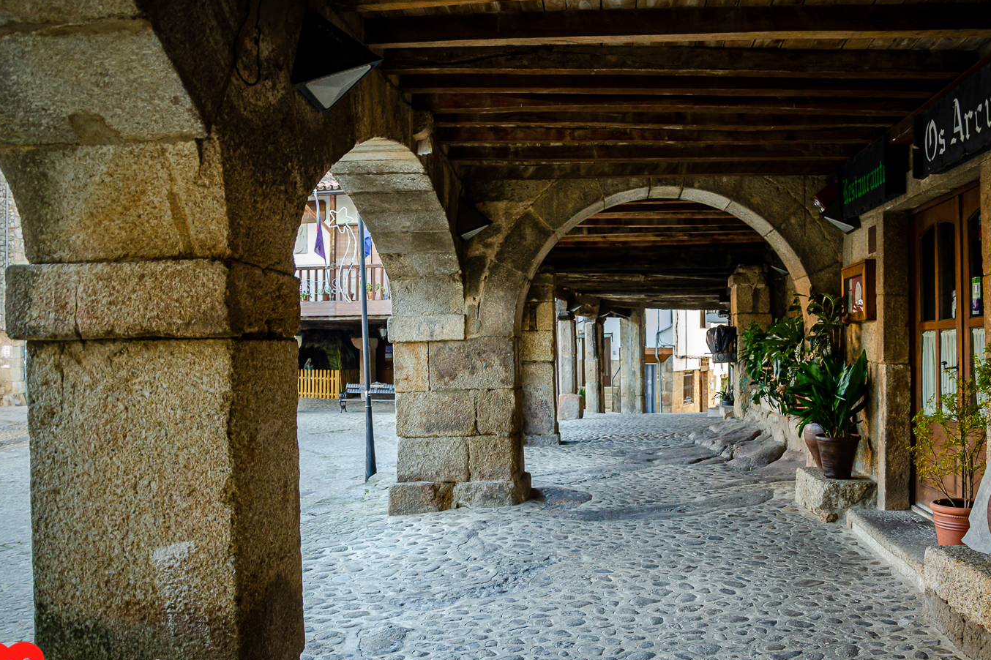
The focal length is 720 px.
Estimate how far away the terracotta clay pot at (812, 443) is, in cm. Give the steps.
Edge pixels: (815, 423), (813, 465)
True span ≈ 30.0 cm
Span in the image = sqrt((815 - 813)^2 + (465 - 423)^2) = 42 px
Distance from the camera = focal length * true span / span in the image = 720 * 30.0 / 42 = 514.3 cm
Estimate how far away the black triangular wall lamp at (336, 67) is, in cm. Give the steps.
Edge pixels: (306, 8), (380, 61)
True span ≈ 28.6 cm
Span in the image = sqrt((380 - 306)^2 + (61 - 8)^2) = 91 px
Distance from the camera = focal length * true span / span in the image = 720 * 28.6 / 91 = 226.3 cm
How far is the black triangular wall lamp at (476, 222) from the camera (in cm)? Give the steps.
Edge pixels: (460, 200), (490, 224)
True span ≈ 27.9 cm
Span in the image = sqrt((490 - 460)^2 + (224 - 200)^2) = 38 px
Distance from the camera = focal length * true span / span in the image = 720 * 27.9 / 38 = 528.6 cm
